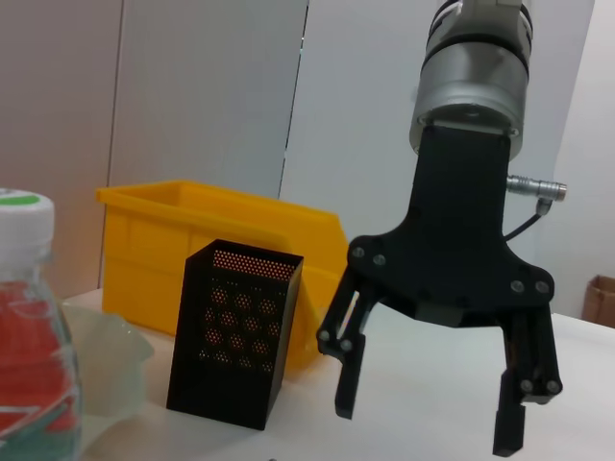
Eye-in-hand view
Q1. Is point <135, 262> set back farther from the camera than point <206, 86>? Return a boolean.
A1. false

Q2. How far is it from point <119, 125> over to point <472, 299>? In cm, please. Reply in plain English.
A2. approx 45.1 centimeters

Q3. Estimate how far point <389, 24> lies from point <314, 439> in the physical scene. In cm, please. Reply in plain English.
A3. Somewhere around 66.6 centimeters.

